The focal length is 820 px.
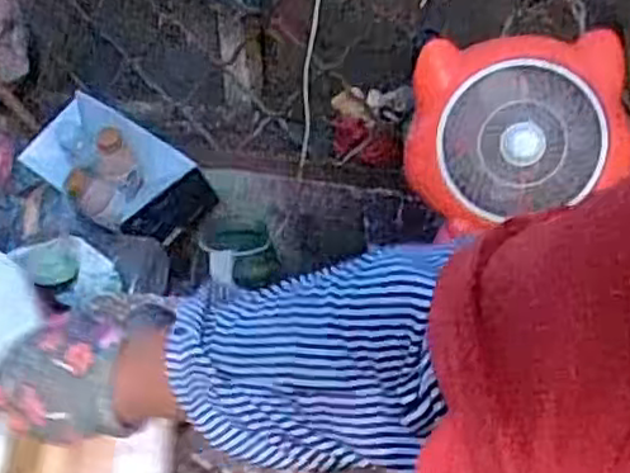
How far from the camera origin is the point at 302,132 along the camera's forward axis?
4.383 ft

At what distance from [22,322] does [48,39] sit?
1.120m

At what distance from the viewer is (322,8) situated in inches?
47.21

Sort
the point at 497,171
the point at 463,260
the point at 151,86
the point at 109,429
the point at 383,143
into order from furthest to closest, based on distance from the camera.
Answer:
the point at 151,86
the point at 383,143
the point at 497,171
the point at 109,429
the point at 463,260

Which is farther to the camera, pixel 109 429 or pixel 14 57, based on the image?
pixel 14 57

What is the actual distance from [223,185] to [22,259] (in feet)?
1.136

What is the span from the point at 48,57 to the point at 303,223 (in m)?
0.647

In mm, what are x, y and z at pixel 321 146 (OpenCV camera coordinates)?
(10, -147, 1333)

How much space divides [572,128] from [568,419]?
0.762 m

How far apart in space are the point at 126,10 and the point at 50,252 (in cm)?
46.3

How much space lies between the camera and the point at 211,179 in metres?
1.360

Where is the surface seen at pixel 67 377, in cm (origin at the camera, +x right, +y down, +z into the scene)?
(-15.2, 8.6, 50.2)

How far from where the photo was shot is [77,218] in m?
1.325

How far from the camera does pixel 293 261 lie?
4.684 ft

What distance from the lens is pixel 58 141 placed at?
1.375 m

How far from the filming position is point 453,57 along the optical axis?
0.972m

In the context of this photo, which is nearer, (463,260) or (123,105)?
(463,260)

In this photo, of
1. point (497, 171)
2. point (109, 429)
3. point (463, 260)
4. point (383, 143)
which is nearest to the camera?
point (463, 260)

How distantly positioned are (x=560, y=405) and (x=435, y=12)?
1001 mm

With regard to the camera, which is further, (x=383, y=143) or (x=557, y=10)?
(x=383, y=143)

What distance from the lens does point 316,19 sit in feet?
3.951

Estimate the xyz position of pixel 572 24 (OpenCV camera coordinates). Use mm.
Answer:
(302, -250, 984)

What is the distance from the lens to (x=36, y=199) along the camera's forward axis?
4.617ft
